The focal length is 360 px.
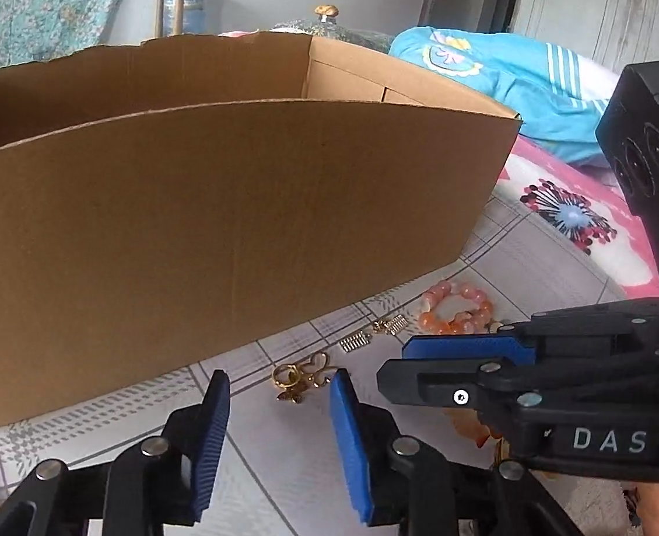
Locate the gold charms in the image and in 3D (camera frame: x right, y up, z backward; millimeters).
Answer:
(300, 382), at (-13, -51, -154)

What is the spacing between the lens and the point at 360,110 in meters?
0.10

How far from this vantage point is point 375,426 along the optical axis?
0.09 meters

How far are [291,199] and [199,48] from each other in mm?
226

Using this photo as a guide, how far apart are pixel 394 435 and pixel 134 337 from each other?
9.4cm

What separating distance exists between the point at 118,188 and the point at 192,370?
9.7cm

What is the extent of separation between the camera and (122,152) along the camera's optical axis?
0.07m

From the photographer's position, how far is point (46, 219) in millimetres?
67

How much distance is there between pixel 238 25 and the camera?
70.40 inches

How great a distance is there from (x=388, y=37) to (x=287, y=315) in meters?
1.13

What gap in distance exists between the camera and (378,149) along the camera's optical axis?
122mm

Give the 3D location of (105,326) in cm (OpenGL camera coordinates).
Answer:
(-7.4, -1.9, -10.1)

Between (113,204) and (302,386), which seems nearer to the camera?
(113,204)

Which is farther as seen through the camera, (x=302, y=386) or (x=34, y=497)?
(x=302, y=386)

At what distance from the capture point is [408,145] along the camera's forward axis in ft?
0.42

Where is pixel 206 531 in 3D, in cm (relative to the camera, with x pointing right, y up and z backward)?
(-4.1, -9.4, -9.7)

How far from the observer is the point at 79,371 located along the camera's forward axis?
0.347 ft

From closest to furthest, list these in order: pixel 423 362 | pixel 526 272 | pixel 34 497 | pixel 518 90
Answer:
1. pixel 34 497
2. pixel 423 362
3. pixel 526 272
4. pixel 518 90
